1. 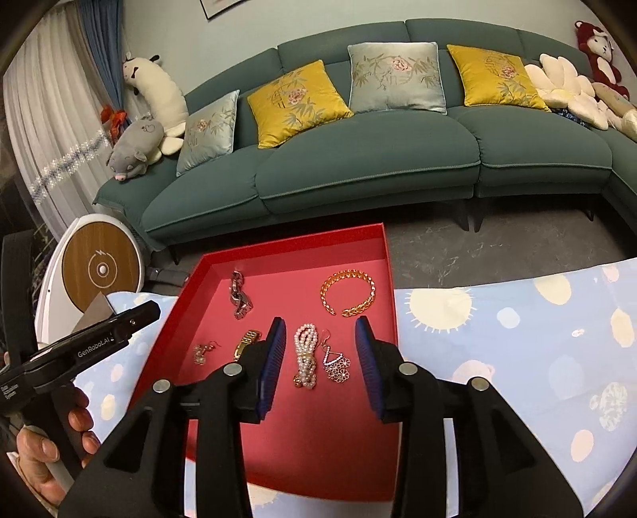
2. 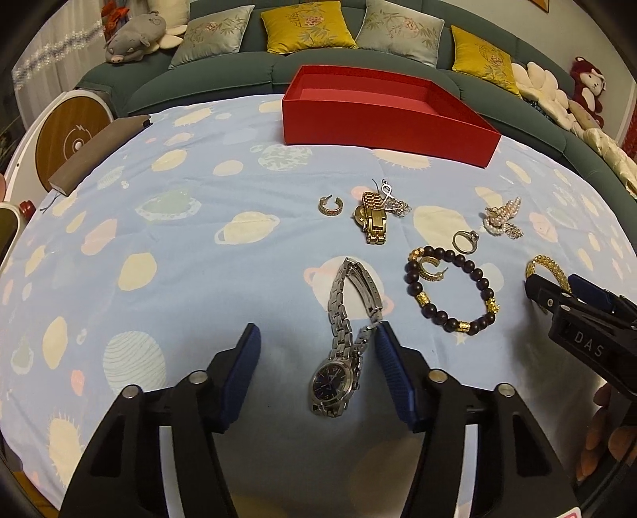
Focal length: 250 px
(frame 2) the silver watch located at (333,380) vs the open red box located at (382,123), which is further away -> Probably the open red box.
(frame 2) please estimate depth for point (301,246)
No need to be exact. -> 15 centimeters from the camera.
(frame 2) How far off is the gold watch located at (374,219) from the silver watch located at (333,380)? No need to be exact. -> Just about 10 centimeters.
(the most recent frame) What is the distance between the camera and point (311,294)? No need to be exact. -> Point (311,294) sits about 14 centimeters away.
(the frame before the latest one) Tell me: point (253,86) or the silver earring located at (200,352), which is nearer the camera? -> That's the silver earring located at (200,352).
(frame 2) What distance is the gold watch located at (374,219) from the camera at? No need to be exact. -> Roughly 16 centimeters from the viewpoint.
